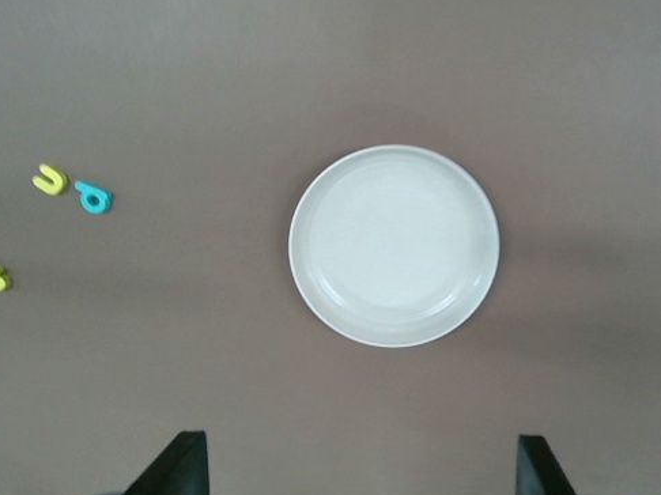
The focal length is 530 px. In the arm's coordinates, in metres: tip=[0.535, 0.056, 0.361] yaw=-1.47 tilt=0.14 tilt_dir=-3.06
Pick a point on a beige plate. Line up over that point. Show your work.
Beige plate: pixel (392, 245)
Where the gripper would land: (387, 225)
Offset right in the image ≈ 0.005 m
Offset up in the image ≈ -0.021 m
Image right, in the arm's axes = (cos(yaw), sin(yaw)) = (cos(-1.47), sin(-1.47)) = (0.101, -0.995)
Image up, in the arm's axes = (-sin(yaw), cos(yaw)) = (0.995, 0.101)
Move = offset right × image right + offset up × image up = 0.005 × (0.101, -0.995) + (-0.021) × (0.995, 0.101) = (-0.020, -0.007) m
Target = tip + move = (0.535, 0.056) + (-0.020, -0.007) = (0.515, 0.049) m
Distance to move = √((-0.020)² + (-0.007)²) = 0.021 m
Lined up to begin with (within 0.02 m)? 0.021 ≥ 0.02, so no
